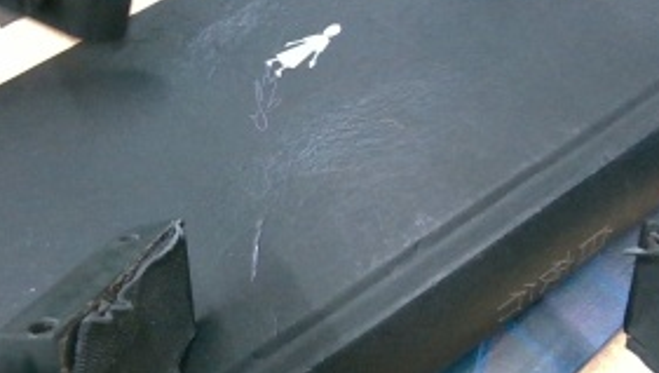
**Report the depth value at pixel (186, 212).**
It's roughly 11.2 centimetres from the lens.

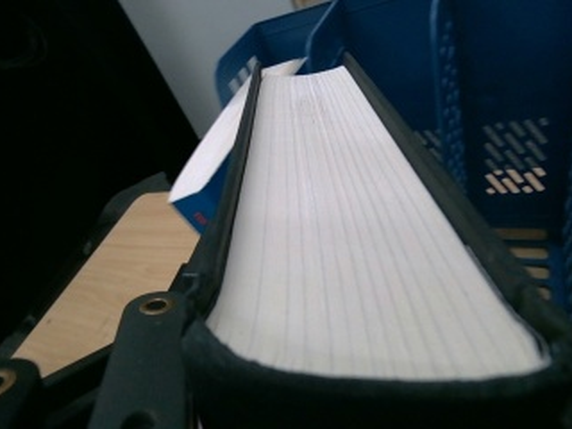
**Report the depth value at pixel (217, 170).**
It's roughly 24.6 centimetres from the lens.

